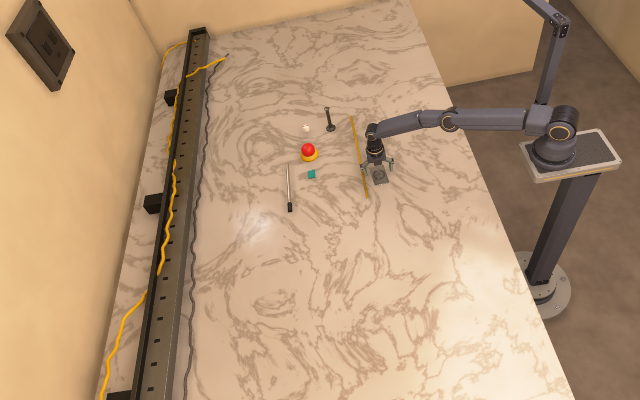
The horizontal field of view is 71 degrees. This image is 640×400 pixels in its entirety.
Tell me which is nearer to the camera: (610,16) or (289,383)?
(289,383)

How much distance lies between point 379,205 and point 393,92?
65.5 cm

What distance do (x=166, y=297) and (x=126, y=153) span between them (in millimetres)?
874

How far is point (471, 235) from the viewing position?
1.595 metres

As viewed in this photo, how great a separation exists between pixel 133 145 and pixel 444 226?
1544 mm

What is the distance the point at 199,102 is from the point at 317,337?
1364 mm

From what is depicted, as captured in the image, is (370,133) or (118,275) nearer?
(370,133)

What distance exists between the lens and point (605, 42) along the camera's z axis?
123.75 inches

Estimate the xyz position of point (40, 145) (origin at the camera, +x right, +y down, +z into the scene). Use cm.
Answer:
(-96.5, -18.8, 155.8)

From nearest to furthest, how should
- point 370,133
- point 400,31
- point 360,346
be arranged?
point 360,346 → point 370,133 → point 400,31

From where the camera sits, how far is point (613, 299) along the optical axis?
2.099m

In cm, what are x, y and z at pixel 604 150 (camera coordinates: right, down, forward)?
(88.8, -15.5, 140.8)

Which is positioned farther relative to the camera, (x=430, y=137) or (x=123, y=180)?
(x=123, y=180)

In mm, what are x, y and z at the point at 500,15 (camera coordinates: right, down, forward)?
(1102, -1127, 2754)

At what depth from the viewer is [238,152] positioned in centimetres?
205.5

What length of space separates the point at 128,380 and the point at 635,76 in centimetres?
331.1

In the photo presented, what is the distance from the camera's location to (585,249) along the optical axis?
2.268 m

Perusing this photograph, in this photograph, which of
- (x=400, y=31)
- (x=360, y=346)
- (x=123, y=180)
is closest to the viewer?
(x=360, y=346)

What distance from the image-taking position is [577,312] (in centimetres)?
209.2

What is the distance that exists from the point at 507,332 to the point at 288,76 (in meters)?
1.592

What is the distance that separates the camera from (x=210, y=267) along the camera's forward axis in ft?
5.598

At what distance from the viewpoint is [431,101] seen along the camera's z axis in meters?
2.035

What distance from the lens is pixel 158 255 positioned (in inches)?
66.89
